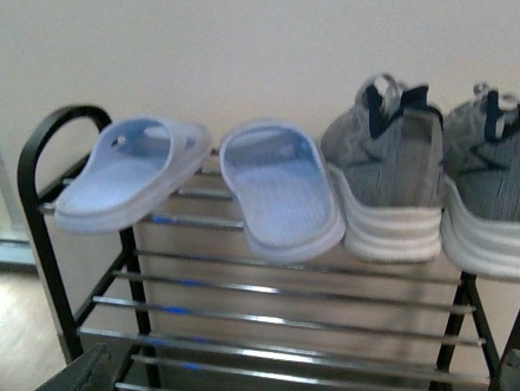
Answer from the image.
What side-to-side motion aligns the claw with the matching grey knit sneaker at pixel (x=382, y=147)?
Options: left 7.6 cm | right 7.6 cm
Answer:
right 7.6 cm
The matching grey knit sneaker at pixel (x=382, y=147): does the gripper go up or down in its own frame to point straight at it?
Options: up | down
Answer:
down
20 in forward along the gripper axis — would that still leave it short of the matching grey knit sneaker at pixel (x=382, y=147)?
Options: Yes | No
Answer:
No
